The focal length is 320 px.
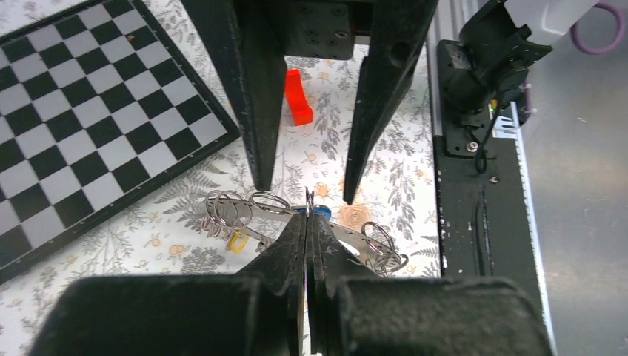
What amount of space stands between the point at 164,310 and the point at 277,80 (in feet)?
0.498

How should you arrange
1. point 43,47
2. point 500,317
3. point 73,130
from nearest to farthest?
point 500,317 → point 73,130 → point 43,47

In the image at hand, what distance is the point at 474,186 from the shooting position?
42.9 centimetres

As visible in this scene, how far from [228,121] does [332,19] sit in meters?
0.300

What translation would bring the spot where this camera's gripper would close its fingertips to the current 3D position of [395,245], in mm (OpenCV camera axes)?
(101, 60, 247)

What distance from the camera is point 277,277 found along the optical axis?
0.245ft

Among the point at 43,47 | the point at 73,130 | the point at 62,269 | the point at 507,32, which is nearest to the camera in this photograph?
the point at 507,32

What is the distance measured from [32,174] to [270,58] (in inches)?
15.21

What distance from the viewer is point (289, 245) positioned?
99 mm

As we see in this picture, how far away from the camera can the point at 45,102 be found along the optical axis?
1.331 ft

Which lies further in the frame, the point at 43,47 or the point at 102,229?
the point at 43,47

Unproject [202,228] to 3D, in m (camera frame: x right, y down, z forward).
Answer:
(-0.138, 0.057, 0.389)

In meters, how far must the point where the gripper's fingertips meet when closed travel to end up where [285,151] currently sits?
0.289

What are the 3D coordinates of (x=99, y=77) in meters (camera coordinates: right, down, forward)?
(-0.290, -0.140, 0.424)

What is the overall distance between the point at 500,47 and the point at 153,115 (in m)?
0.420

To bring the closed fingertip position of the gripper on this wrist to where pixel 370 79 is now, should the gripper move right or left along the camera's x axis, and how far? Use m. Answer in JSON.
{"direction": "right", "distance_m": 0.023}

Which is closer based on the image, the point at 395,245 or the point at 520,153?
the point at 395,245

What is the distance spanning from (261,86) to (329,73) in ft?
1.158

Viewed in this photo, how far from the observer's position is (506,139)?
0.455m

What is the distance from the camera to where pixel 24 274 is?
35.8 cm

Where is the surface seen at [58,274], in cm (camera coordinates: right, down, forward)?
(-29.4, 10.7, 36.0)

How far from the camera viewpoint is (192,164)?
0.395 meters

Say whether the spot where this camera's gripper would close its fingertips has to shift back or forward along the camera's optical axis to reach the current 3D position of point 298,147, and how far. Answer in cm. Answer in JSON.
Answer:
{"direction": "forward", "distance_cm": 28.4}

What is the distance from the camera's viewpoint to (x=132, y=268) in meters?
0.368

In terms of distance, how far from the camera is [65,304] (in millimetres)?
32
